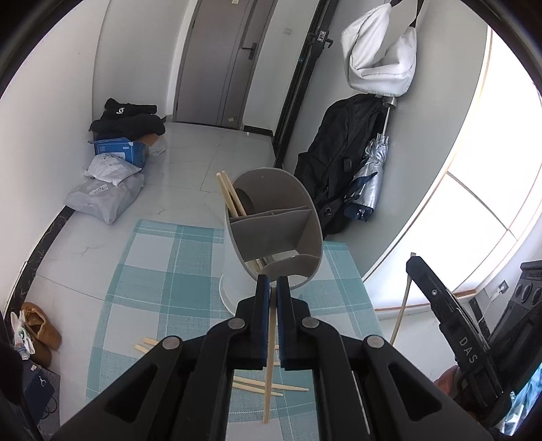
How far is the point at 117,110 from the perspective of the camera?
0.81m

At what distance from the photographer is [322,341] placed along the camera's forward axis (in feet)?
0.20

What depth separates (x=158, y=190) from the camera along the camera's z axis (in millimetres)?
1095

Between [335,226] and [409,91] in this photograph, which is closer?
[409,91]

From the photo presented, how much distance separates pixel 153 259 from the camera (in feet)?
1.00

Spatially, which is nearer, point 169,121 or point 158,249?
point 158,249

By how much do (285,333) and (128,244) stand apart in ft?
1.14

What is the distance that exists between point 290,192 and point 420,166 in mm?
330

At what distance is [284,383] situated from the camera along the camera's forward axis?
0.22m

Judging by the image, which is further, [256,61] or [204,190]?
[256,61]

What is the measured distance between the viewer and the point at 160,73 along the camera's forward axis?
4.599ft

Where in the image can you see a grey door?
[222,60]

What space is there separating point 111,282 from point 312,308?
1.064 ft

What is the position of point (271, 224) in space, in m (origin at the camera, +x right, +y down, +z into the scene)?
(0.001, -0.008, 0.234)

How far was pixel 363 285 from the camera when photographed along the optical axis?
1.247ft

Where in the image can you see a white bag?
[381,63]

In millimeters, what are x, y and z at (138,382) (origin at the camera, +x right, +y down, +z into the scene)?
(-38, 43, 39)

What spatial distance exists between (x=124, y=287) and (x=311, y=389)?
0.30m

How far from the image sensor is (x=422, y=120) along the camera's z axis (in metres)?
0.33
